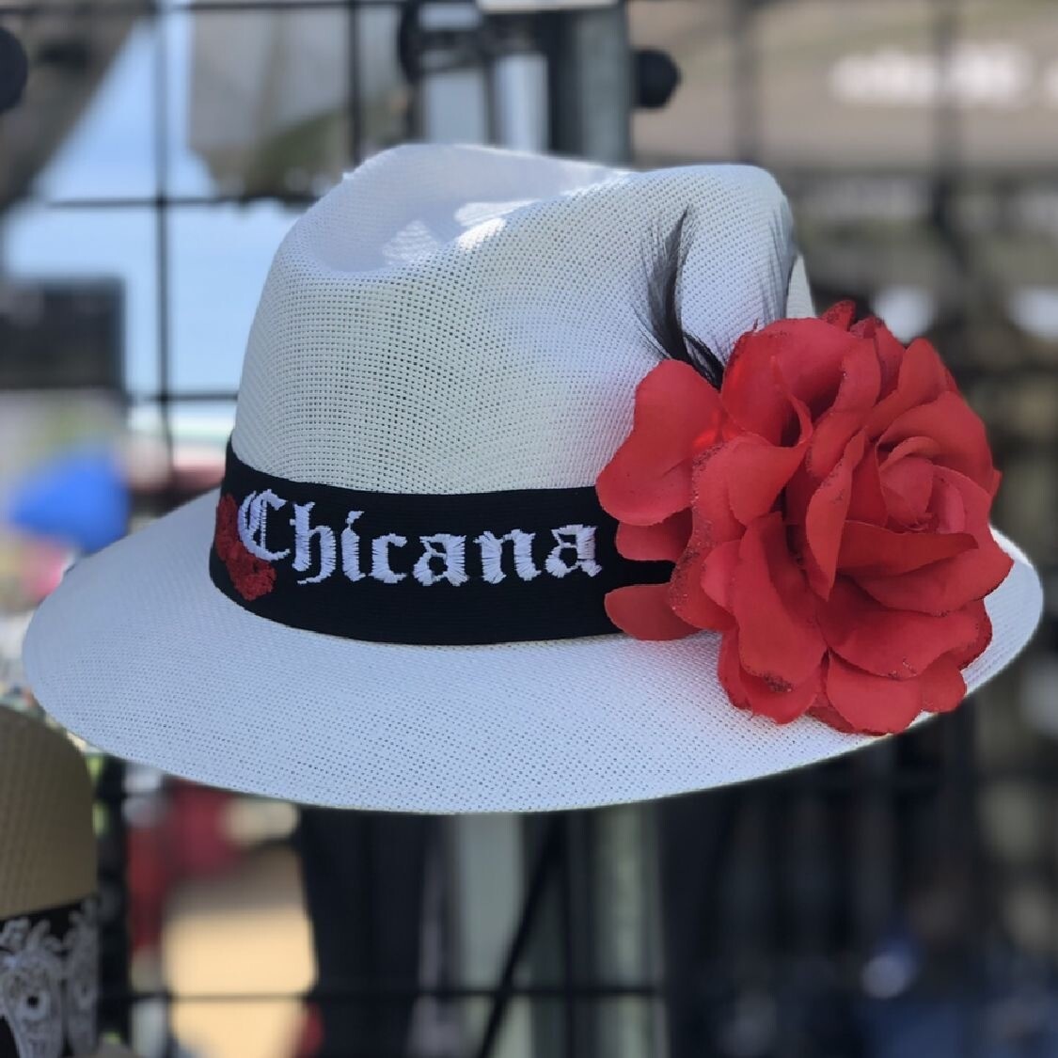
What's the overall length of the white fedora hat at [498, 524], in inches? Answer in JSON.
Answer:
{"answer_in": 10.5}
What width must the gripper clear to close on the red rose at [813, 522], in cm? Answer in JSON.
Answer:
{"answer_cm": 11.1}
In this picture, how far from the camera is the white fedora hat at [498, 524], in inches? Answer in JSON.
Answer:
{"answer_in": 21.3}
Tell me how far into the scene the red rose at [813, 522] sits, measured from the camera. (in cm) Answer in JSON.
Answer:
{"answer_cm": 48.8}
